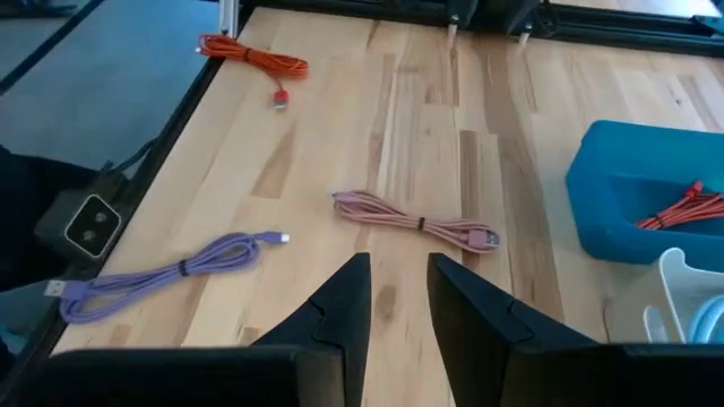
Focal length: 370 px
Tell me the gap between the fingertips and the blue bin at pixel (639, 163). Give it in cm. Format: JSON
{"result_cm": 39.0}

